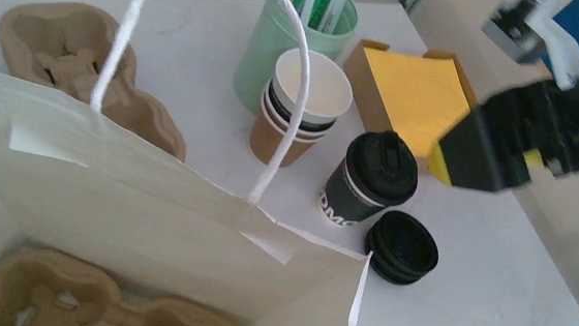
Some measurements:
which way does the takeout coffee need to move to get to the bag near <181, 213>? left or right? Left.
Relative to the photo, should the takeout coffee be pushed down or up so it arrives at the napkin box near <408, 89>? Up.
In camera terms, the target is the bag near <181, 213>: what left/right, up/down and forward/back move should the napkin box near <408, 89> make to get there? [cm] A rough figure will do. 23 cm left, 19 cm down, 41 cm back.
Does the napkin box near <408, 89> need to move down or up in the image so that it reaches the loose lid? Down.
